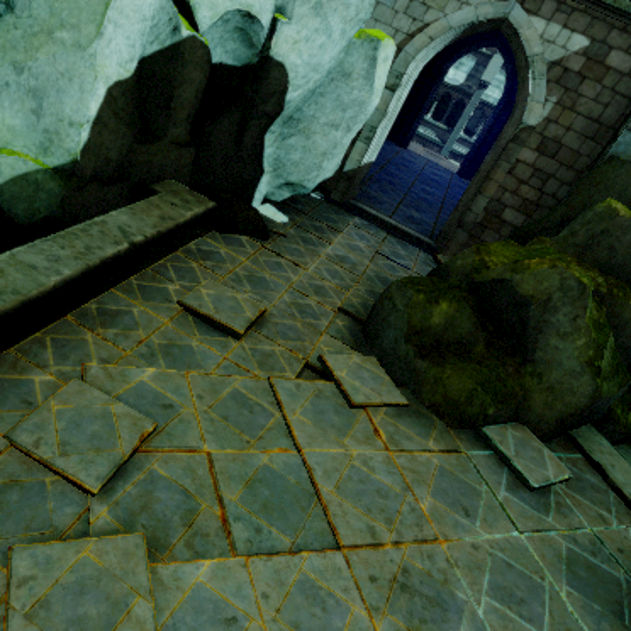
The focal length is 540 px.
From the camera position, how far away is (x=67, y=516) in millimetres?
4410

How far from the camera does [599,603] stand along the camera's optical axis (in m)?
6.37

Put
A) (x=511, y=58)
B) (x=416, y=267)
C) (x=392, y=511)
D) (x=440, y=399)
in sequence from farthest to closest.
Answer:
(x=511, y=58), (x=416, y=267), (x=440, y=399), (x=392, y=511)

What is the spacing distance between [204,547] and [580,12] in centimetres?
1249

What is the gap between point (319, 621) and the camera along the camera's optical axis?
182 inches

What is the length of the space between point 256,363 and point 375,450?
6.27 feet

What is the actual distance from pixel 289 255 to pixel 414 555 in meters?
6.29

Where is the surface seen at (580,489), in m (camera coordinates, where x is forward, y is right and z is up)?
(8.09, 3.70, -2.47)

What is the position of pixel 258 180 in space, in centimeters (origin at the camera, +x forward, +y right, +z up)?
(1138, -125, 283)

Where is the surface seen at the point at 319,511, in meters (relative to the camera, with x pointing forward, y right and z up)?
(5.63, 0.02, -2.03)

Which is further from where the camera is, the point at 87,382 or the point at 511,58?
the point at 511,58

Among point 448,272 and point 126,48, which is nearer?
point 126,48

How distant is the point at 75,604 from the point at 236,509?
1.70m

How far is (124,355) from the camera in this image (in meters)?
6.31

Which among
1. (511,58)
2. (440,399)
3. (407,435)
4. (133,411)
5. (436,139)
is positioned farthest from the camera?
(436,139)

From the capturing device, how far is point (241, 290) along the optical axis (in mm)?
8689

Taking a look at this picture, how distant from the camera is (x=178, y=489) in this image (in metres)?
5.11

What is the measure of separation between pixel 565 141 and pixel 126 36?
31.7 ft

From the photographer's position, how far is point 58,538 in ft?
13.9

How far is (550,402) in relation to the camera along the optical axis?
8545 millimetres

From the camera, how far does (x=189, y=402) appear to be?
6062mm

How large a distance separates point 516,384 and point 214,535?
17.9ft

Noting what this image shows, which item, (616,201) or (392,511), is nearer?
(392,511)
